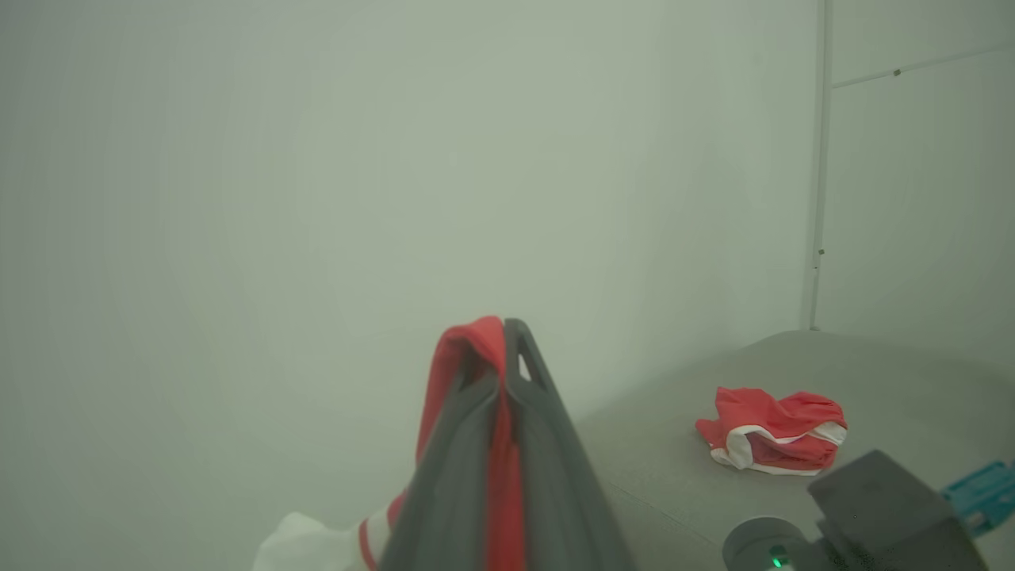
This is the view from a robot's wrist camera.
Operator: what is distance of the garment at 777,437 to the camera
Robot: 48.5 cm
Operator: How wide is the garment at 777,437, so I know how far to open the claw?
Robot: 10.2 cm
